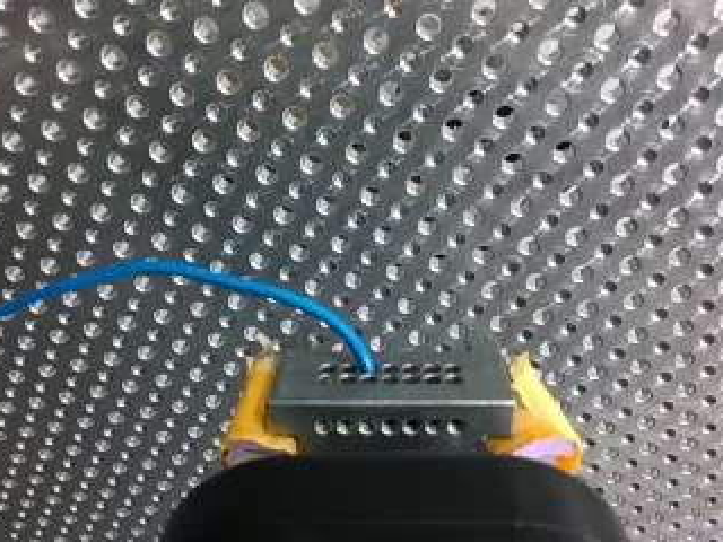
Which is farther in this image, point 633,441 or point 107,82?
point 633,441

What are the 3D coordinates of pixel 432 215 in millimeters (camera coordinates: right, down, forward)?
(31, -24, 292)

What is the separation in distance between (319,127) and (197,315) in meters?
0.120

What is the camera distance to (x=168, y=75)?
10.63 inches

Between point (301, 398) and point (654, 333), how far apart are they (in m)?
0.248

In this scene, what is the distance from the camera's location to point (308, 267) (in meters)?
0.314

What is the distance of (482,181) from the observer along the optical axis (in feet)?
0.920

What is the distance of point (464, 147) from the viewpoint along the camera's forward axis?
273 mm

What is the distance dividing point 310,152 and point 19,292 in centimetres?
17.0

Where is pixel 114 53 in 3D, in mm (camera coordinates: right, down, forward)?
(-95, -84, 267)

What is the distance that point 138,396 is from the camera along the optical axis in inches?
14.71

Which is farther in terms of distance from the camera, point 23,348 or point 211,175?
point 23,348

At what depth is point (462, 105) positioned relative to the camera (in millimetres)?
264

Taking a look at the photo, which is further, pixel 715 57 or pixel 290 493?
pixel 715 57

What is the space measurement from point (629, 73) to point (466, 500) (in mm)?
218

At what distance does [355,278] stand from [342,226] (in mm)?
30

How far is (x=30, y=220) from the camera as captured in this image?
31.6 cm

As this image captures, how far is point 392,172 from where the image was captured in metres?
0.283

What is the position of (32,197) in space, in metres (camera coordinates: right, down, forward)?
(-0.146, -0.033, 0.309)

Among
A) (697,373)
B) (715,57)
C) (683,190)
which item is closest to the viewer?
(715,57)

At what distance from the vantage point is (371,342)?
1.106 ft

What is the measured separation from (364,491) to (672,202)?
24.2 cm

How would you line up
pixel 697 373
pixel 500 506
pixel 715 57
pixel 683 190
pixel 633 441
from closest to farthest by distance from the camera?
pixel 500 506
pixel 715 57
pixel 683 190
pixel 697 373
pixel 633 441
